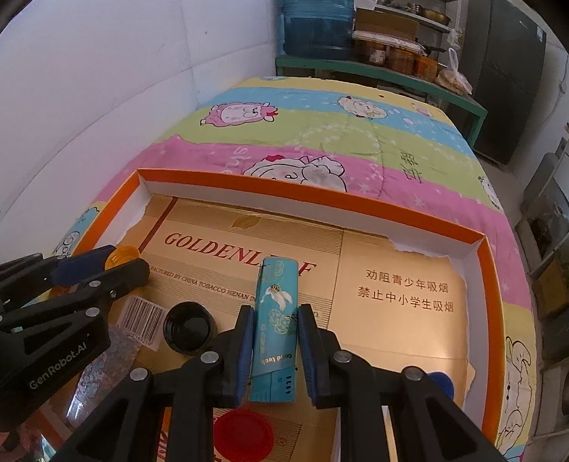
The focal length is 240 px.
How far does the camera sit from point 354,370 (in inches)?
2.66

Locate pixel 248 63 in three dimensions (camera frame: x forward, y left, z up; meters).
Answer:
(0.531, 0.094, 0.472)

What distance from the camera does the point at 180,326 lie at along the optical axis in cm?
11.6

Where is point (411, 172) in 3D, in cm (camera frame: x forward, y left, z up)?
(23.3, -14.3, 6.9)

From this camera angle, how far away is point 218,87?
43.7cm

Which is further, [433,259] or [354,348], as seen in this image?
[433,259]

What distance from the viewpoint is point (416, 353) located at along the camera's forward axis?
0.367ft

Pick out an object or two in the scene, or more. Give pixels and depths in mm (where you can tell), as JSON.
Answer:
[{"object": "red cap", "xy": [243, 430], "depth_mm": 83}, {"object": "blue cap", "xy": [441, 382]}, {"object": "tray", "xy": [310, 196], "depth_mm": 163}, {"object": "black cap", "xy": [189, 326], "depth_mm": 117}, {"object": "teal box", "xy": [276, 330], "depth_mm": 112}]

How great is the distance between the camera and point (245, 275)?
5.85 inches

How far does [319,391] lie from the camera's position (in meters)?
0.062

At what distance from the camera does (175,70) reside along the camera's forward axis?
0.983 ft

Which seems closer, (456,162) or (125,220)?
(125,220)

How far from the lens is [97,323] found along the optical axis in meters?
0.067

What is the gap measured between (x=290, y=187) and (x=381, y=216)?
67 mm

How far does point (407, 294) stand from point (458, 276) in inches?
2.09

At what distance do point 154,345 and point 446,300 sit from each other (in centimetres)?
19.7

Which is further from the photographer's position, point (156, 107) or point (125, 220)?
point (156, 107)
